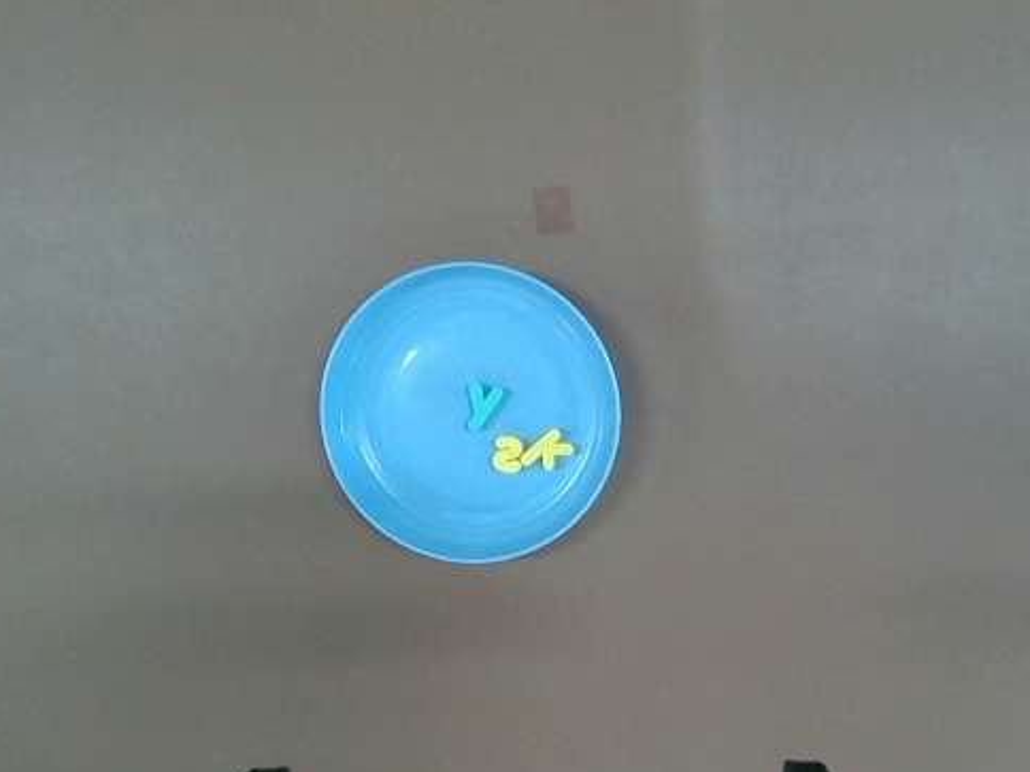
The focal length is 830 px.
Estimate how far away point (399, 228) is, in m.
0.547
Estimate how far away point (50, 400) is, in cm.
56.8
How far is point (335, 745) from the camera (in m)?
0.600
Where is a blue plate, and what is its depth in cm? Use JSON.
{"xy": [456, 326], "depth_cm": 55.1}
